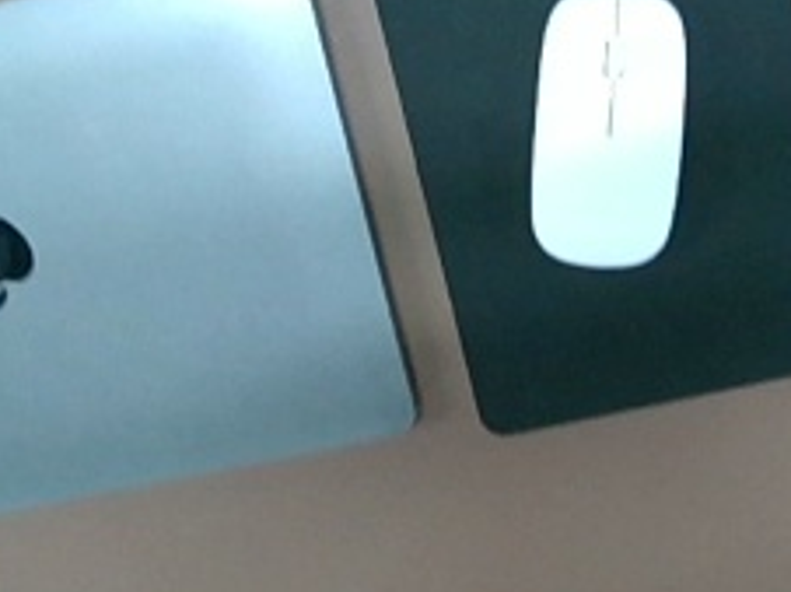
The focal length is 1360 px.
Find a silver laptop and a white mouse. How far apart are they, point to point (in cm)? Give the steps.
Silver laptop: pixel (33, 250), depth ≈ 56.0 cm
White mouse: pixel (614, 47), depth ≈ 53.5 cm
Gap across the image ≈ 25.1 cm
Depth gap = 56.0 − 53.5 = 2.5 cm
Straight-line distance = √(gap across the image² + depth gap²) = √(25.1² + 2.5²) = 25.2 cm
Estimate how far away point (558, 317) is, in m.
0.57
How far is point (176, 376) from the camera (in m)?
0.57
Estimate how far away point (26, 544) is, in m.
0.60
